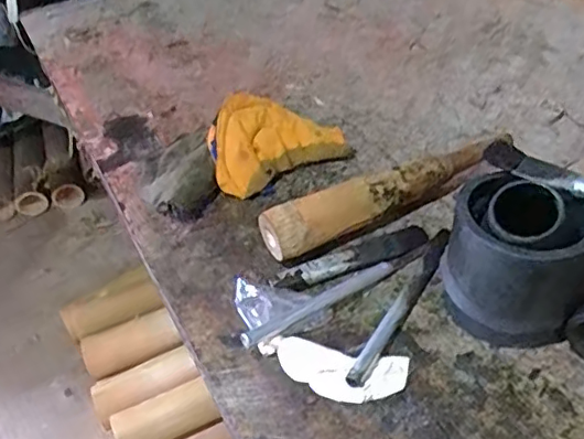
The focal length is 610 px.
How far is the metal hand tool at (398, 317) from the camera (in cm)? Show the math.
Edges: (449, 231), (351, 385)
Physical span across the view ≈ 15.4 cm
Apparent span = √((449 - 351)² + (385 - 231)²) = 183 px
Depth = focal length · physical span / apparent span = 610 · 15.4 / 183 = 51.3 cm
